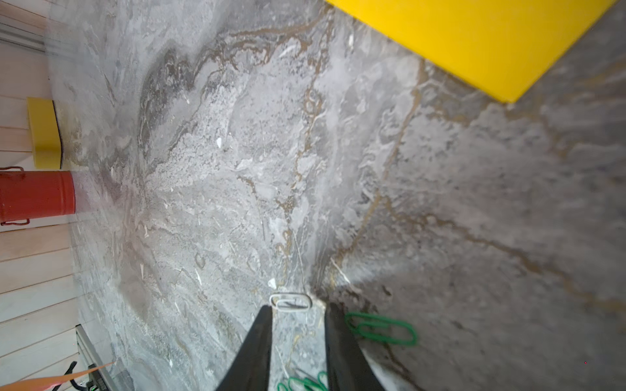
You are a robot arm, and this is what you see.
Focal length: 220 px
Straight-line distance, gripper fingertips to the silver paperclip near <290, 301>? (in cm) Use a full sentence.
The distance separating the silver paperclip near <290, 301> from the fingertips is 2.0 centimetres.
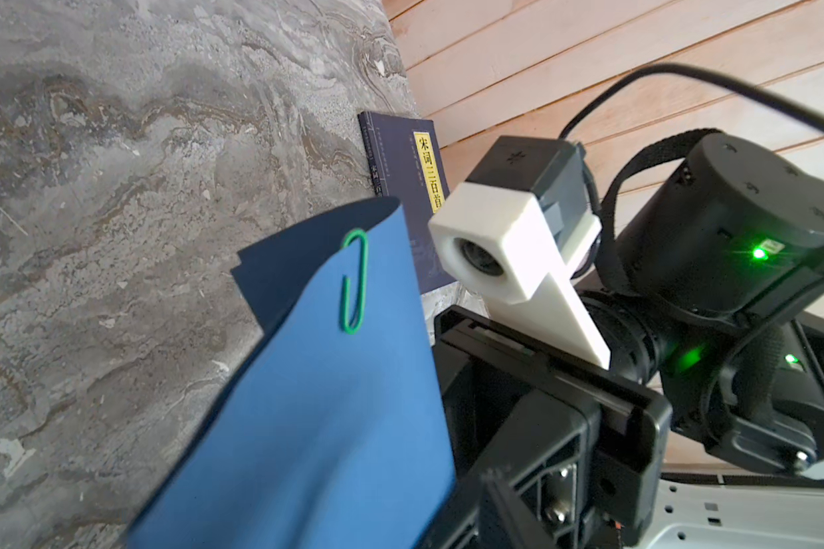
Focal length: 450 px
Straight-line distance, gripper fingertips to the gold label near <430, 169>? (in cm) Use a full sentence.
The distance separating the gold label near <430, 169> from the fingertips is 45.0 centimetres.
